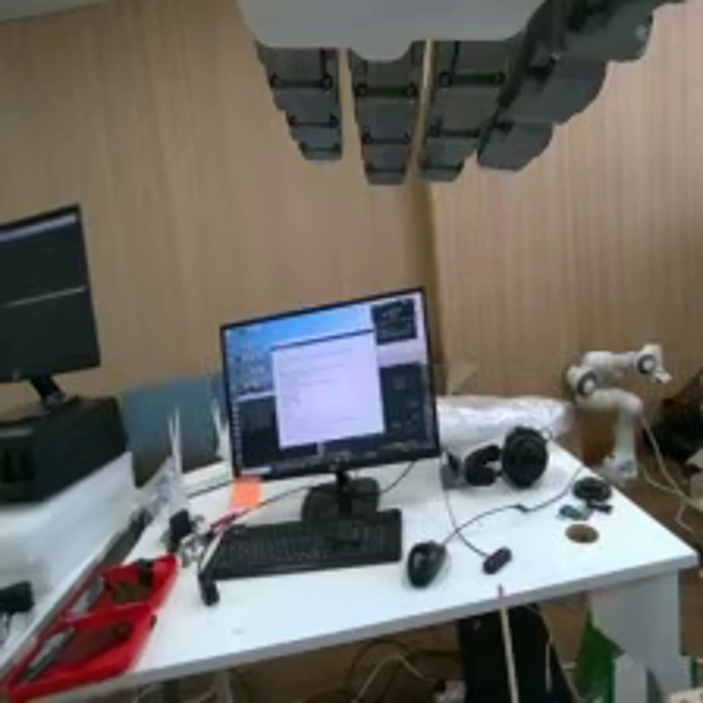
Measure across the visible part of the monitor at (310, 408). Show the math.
Actual size ≈ 53.2 cm
Edge pixels: (229, 418), (434, 393)
Size in the image = √((434 - 229)² + (418 - 393)²) = 207 px
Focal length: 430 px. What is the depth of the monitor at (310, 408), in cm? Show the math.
Distance from the camera = focal length · actual size / size in the image = 430 · 53.2 / 207 = 110.5 cm
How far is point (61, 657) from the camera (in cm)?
76.4
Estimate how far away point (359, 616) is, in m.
0.765
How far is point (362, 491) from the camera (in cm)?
113.8
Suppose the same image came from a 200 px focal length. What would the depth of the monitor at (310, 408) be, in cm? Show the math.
Distance from the camera = focal length · actual size / size in the image = 200 · 53.2 / 207 = 51.4 cm
